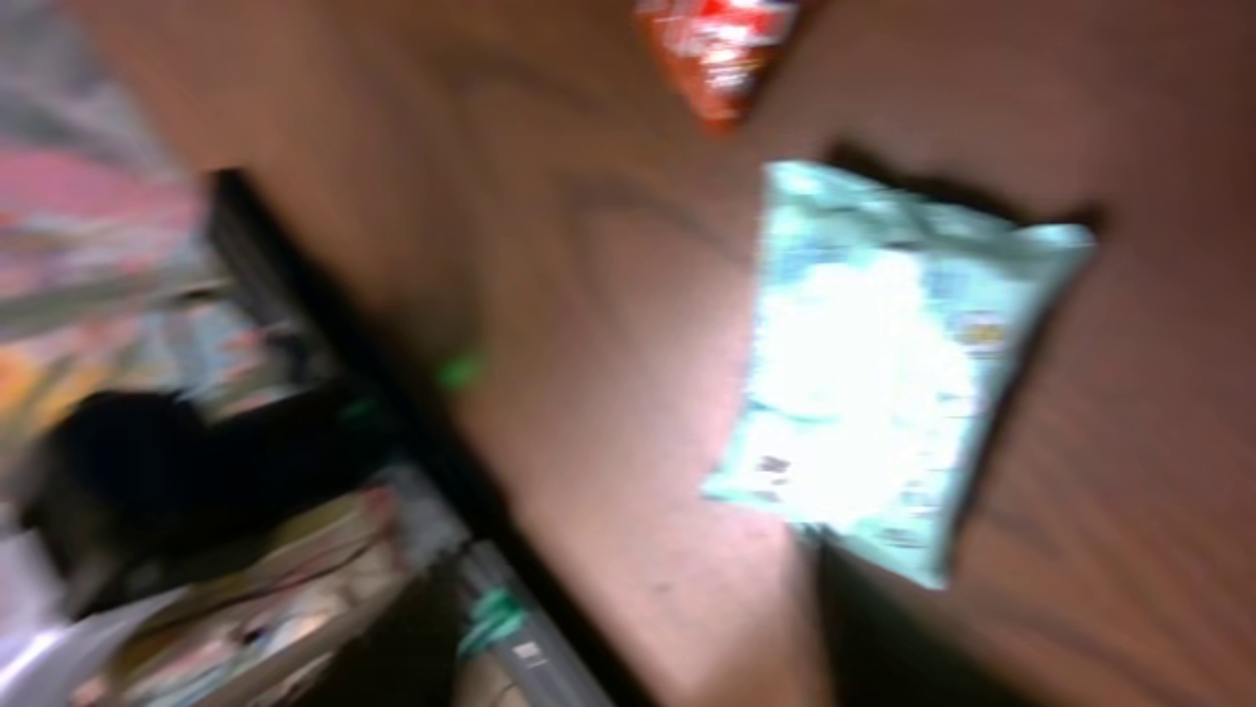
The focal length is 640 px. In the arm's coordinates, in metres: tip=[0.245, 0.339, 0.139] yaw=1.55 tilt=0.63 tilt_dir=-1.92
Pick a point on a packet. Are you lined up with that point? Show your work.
Packet: pixel (909, 285)
Where the gripper would land if lowered vertically: (858, 385)
Error right in the image ≈ 0.012 m
Error up in the image ≈ 0.032 m
Image right, in the arm's axes = (cos(yaw), sin(yaw)) = (cos(1.55), sin(1.55)) = (0.021, 1.000)
Image up, in the arm's axes = (-sin(yaw), cos(yaw)) = (-1.000, 0.021)
Move = error right × image right + error up × image up = 0.012 × (0.021, 1.000) + 0.032 × (-1.000, 0.021) = (-0.032, 0.013) m
New position = tip + move = (0.245, 0.339) + (-0.032, 0.013) = (0.213, 0.352) m
Length of the move = √((-0.032)² + 0.013²) = 0.035 m
Lined up (within 0.02 m)? 0.035 ≥ 0.02, so no
